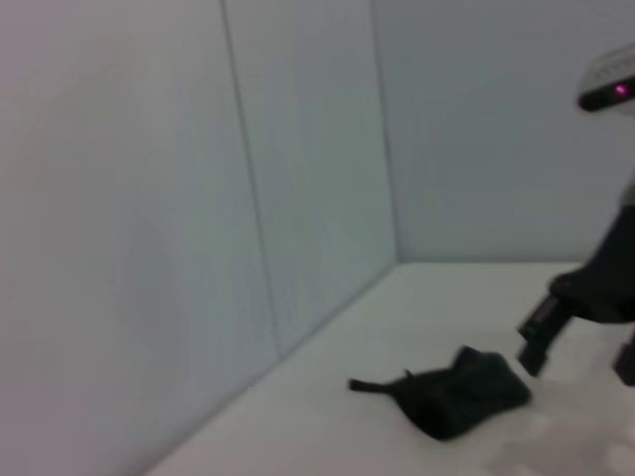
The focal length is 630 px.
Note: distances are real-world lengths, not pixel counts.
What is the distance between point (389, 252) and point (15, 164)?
67.4 cm

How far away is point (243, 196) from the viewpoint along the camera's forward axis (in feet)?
2.237

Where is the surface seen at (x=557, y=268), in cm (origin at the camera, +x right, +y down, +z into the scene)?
(34.8, 4.4, 92.9)

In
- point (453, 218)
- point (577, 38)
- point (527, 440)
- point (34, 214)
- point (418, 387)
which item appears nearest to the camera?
point (34, 214)

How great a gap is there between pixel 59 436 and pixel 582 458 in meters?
0.404

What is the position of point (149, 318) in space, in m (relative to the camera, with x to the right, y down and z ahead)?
(-0.150, 0.073, 0.566)

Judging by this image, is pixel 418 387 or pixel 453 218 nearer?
pixel 418 387

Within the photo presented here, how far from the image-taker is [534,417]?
56.2 cm

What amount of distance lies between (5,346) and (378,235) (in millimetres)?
634

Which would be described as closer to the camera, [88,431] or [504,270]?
[88,431]

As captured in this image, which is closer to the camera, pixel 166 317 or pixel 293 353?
pixel 166 317

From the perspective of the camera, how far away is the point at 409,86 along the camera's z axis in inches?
38.74

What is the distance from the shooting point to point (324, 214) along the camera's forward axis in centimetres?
83.8

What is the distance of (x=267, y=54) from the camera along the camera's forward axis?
2.378 ft

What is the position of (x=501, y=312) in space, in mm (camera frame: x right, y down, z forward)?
(230, 94, 796)

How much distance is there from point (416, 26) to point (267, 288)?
0.486m

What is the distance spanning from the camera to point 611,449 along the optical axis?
19.83 inches

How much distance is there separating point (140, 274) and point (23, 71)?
0.190m

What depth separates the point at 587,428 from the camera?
1.754ft

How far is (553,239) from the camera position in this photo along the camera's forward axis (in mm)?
948

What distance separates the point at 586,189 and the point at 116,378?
69.1 cm

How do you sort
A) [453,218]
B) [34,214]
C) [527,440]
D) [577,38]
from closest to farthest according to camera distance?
[34,214] → [527,440] → [577,38] → [453,218]

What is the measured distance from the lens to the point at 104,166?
521mm
